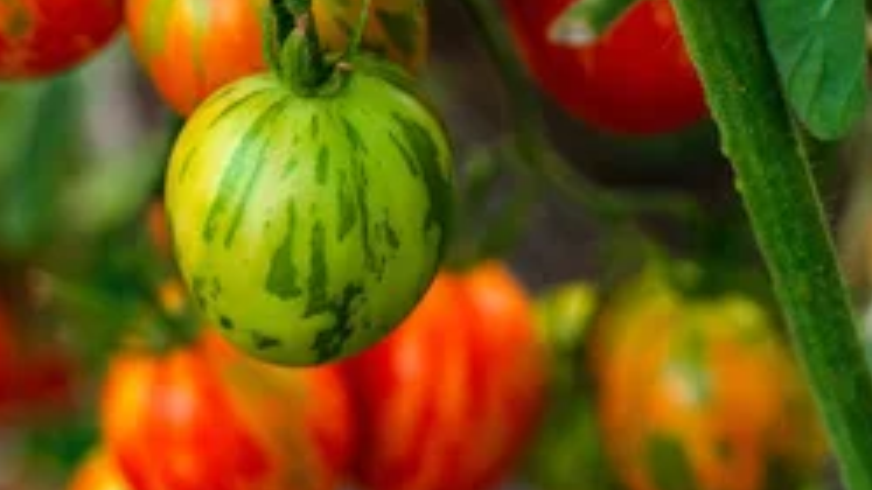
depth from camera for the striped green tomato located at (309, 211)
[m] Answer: Approx. 0.365 meters.
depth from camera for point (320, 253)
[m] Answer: Approx. 0.367 meters.
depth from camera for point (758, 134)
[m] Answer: Approx. 0.352 meters.
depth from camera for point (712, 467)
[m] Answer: Approx. 0.489 meters.
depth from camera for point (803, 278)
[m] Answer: Approx. 0.365 meters.
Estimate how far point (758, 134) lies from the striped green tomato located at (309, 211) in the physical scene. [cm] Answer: Approx. 6.3 centimeters.
